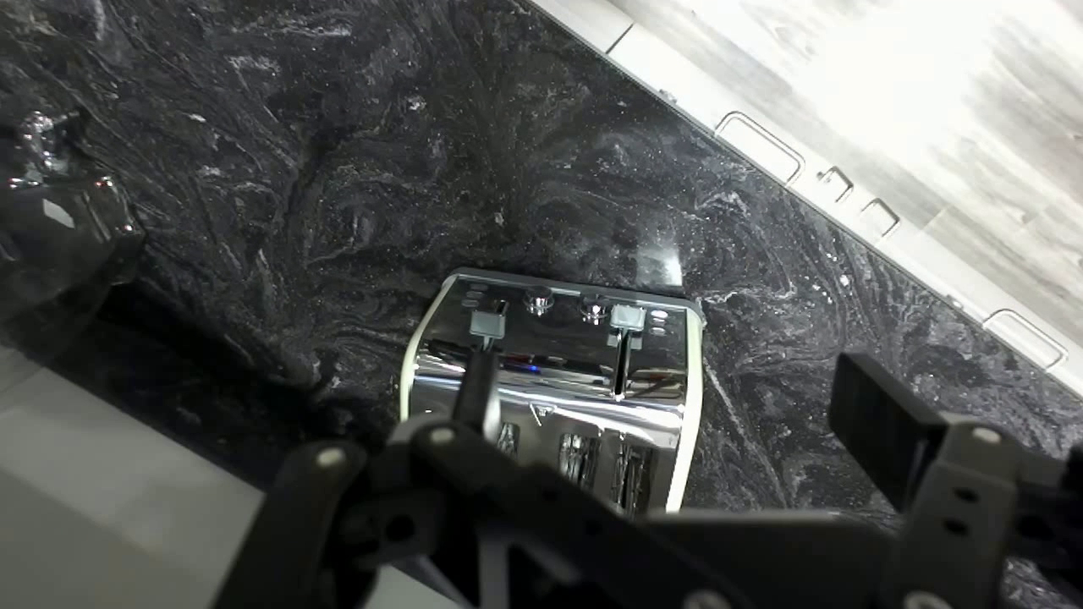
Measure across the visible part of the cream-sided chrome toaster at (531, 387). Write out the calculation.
Real size ≈ 26.8 cm
Edge pixels: (402, 369), (701, 412)
Size in pixels = √((701 − 402)² + (412 − 369)²) = 302 px
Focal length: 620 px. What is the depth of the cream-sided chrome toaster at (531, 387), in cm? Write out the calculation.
Distance = focal length × real size / size in pixels = 620 × 26.8 / 302 = 55.0 cm
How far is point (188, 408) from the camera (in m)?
0.753
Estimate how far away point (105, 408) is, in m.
0.709
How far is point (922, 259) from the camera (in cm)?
59.2
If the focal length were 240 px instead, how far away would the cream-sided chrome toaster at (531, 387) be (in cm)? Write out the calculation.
Distance = focal length × real size / size in pixels = 240 × 26.8 / 302 = 21.3 cm
